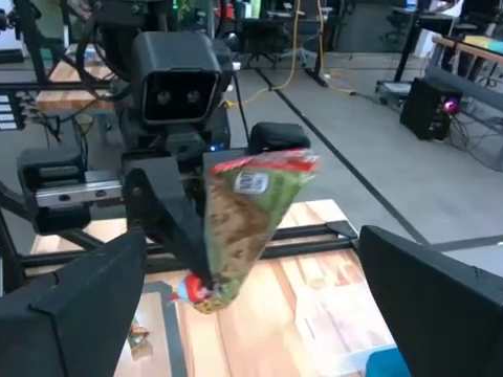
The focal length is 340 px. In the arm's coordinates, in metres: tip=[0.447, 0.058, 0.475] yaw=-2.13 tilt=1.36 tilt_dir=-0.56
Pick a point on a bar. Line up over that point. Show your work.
Bar: pixel (242, 226)
Spot straight below the gripper: below the image
Offset right in the image: about -0.006 m
Offset up in the image: about 0.020 m
Image right, in the arm's axes = (cos(yaw), sin(yaw)) = (cos(-2.13), sin(-2.13)) = (-0.531, -0.848)
Image up, in the arm's axes = (-sin(yaw), cos(yaw)) = (0.848, -0.531)
Move = offset right * image right + offset up * image up = -0.006 * (-0.531, -0.848) + 0.020 * (0.848, -0.531) = (0.020, -0.006) m
Goal = tip + move = (0.447, 0.058) + (0.020, -0.006) = (0.467, 0.052) m
Distance to move = sqrt(0.020^2 + (-0.006)^2) = 0.021 m
Lined up before the move (within 0.02 m)? 0.021 >= 0.02, so no
